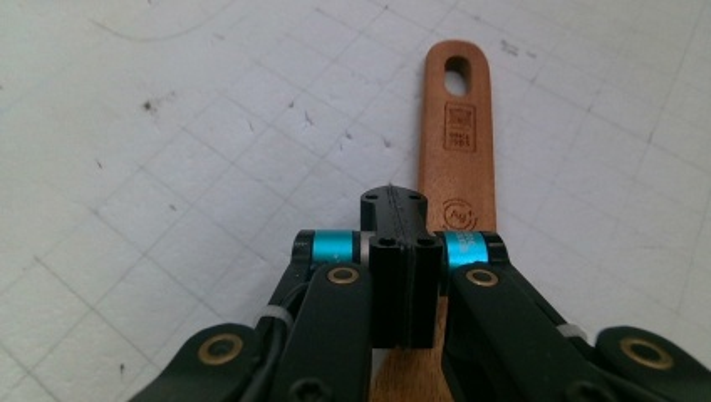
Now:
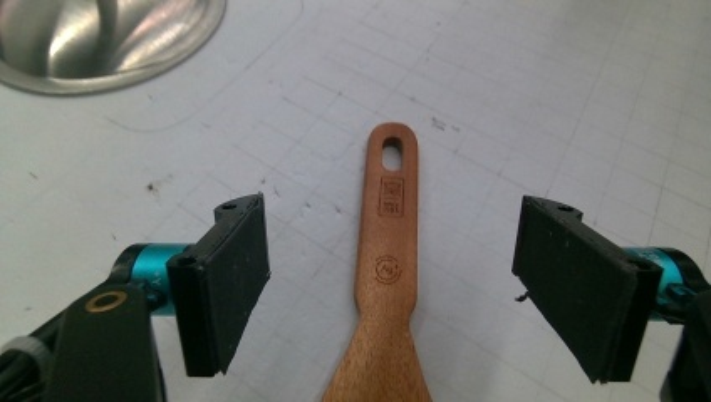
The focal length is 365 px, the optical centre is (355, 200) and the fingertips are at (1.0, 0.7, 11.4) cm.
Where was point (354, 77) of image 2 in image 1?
out of view
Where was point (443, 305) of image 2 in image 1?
[527, 266]
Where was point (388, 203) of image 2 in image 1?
[455, 134]
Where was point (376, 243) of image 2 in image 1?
[443, 183]
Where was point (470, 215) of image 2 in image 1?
[554, 157]
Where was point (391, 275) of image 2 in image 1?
[464, 223]
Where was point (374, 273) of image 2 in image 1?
[441, 220]
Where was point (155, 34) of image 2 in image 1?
out of view
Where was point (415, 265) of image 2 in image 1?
[493, 212]
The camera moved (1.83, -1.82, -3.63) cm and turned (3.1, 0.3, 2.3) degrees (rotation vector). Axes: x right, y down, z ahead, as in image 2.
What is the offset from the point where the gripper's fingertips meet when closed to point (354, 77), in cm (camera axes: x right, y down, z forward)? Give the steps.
In image 1: out of view, so can't triangulate
Depth ~ 20.9 cm
Right of the camera = (x - centre x) * depth / focal length = (354 - 355) * 20.9 / 365 = -0.1 cm
Down from the camera = (y - centre y) * depth / focal length = (77 - 200) * 20.9 / 365 = -7.0 cm
From the fingertips = (right, down, depth) - fingertips = (-0.1, -7.0, 20.9) - (1.0, 0.7, 11.4) = (-1.1, -7.7, 9.5) cm
Between the fingers? no
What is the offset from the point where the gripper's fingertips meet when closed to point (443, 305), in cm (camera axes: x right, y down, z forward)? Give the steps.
In image 1: (527, 266)
Lens distortion: small
Without the rotation = (527, 266) rotated by (-3.1, -0.3, -2.3) degrees = (529, 279)
Disparity in x = 529 - 443 = 86 px
Pixels from centre = 529 - 355 = 174 px
Depth = (focal length * move right - pixels from centre * move ahead) / disparity = (365 * 1.83 - 174 * (-3.63)) / 86 = (667.95 - (-631.62)) / 86 = 1299.57 / 86 = 15.1 cm
Right of the camera = (x - centre x) * depth / focal length = (443 - 355) * 15.1 / 365 = 3.6 cm
Down from the camera = (y - centre y) * depth / focal length = (305 - 200) * 15.1 / 365 = 4.3 cm
From the fingertips = (right, down, depth) - fingertips = (3.6, 4.3, 15.1) - (1.0, 0.7, 11.4) = (2.6, 3.6, 3.7) cm
Between the fingers? no
